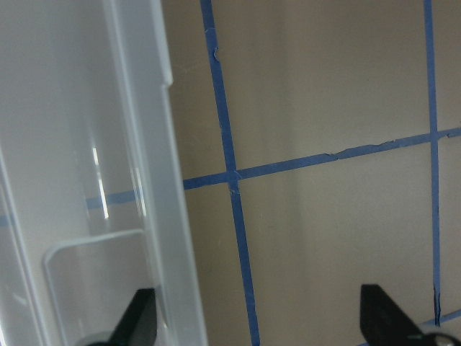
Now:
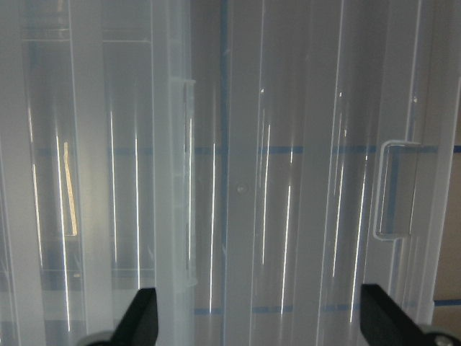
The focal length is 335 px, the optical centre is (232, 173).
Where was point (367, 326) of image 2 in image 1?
on the gripper
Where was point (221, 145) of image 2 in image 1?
out of view
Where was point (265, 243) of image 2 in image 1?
out of view
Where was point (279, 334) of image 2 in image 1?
out of view
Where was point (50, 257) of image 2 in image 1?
out of view
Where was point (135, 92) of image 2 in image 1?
out of view
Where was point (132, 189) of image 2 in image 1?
out of view
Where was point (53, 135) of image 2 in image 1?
out of view
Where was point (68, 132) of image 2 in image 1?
out of view
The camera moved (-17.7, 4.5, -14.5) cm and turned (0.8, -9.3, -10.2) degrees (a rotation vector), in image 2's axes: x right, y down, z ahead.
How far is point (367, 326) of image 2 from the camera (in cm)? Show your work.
Same point in image 1: it moves with the camera, so can't triangulate
Depth by eye: about 13.8 cm
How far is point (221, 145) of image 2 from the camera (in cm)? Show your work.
Same point in image 1: out of view, so can't triangulate
Depth by eye: about 45.4 cm
